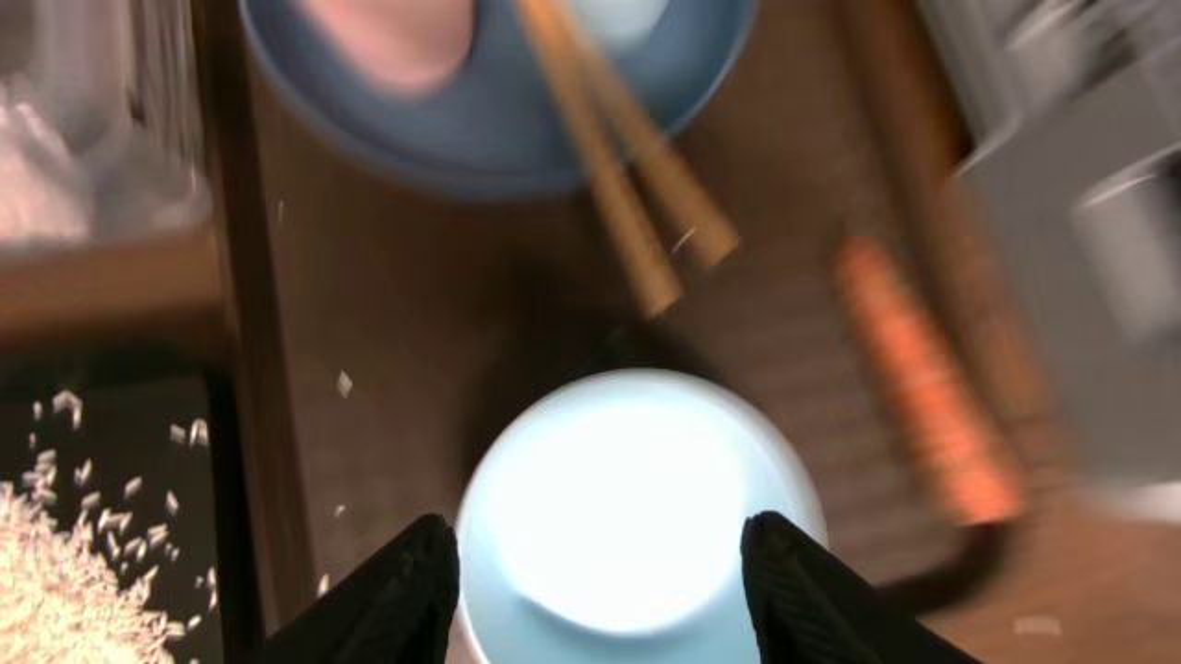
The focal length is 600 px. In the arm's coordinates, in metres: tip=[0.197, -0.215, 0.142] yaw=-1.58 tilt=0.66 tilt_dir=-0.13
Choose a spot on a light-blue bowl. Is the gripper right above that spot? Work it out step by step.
Light-blue bowl: at (519, 635)
Where the gripper would land: (559, 491)
Gap right in the picture: about -0.014 m
Gap up in the picture: about -0.049 m
Picture right, in the arm's axes = (cos(yaw), sin(yaw)) = (cos(-1.58), sin(-1.58)) = (-0.009, -1.000)
Picture up, in the arm's axes = (-sin(yaw), cos(yaw)) = (1.000, -0.009)
Move = gap right * picture right + gap up * picture up = -0.014 * (-0.009, -1.000) + (-0.049) * (1.000, -0.009) = (-0.049, 0.014) m
New position = tip + move = (0.197, -0.215) + (-0.049, 0.014) = (0.148, -0.201) m
Length of the move = sqrt((-0.049)^2 + 0.014^2) = 0.051 m
Lined up (within 0.02 m)? 0.051 >= 0.02, so no
